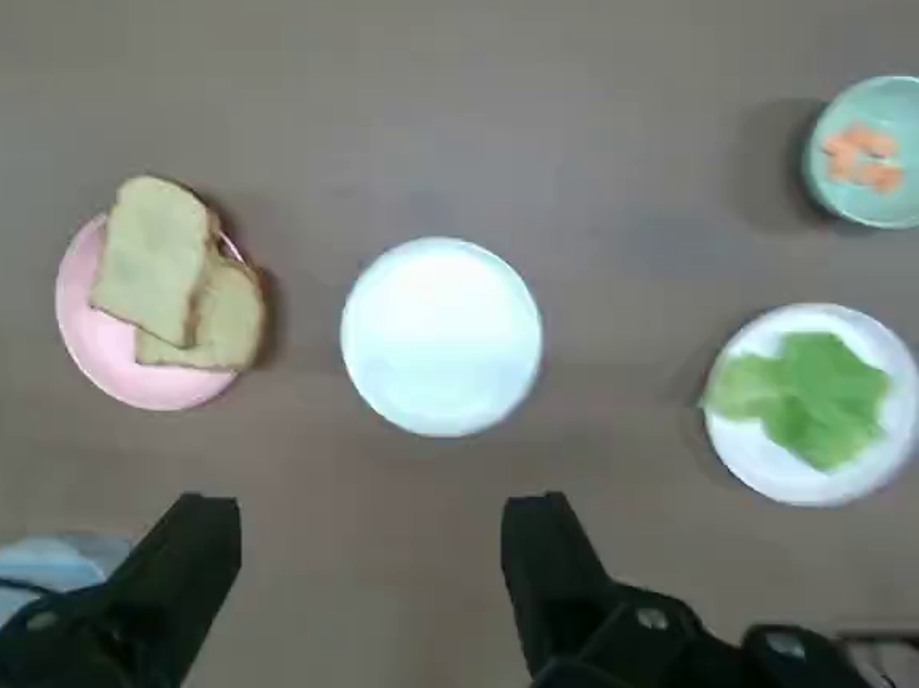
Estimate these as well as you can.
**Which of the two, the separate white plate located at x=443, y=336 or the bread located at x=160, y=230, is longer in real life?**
the separate white plate

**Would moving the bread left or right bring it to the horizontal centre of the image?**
right

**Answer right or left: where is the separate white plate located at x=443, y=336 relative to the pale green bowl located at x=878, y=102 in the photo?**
left

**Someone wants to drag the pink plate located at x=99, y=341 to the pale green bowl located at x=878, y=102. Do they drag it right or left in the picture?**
right

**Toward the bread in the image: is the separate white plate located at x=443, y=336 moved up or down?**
up

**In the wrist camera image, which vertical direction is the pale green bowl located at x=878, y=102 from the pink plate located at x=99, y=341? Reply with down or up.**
up

